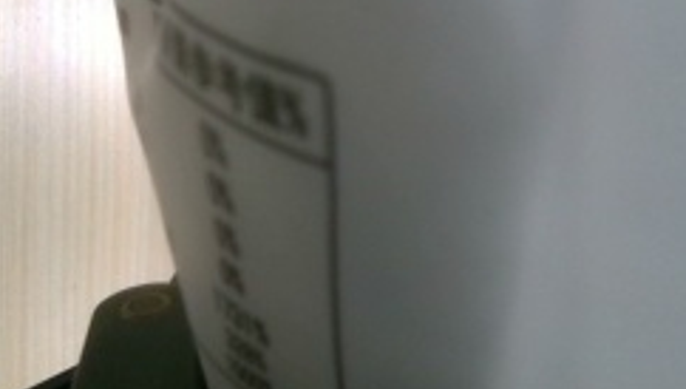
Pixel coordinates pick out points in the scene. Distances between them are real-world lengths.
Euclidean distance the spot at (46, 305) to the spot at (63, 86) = 7.8 centimeters
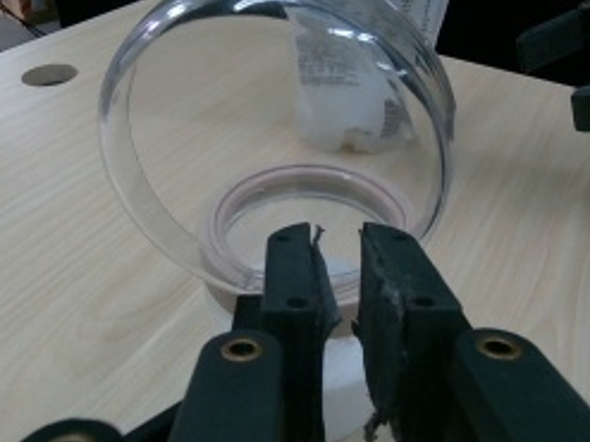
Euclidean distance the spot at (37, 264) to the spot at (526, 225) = 29.9 centimeters
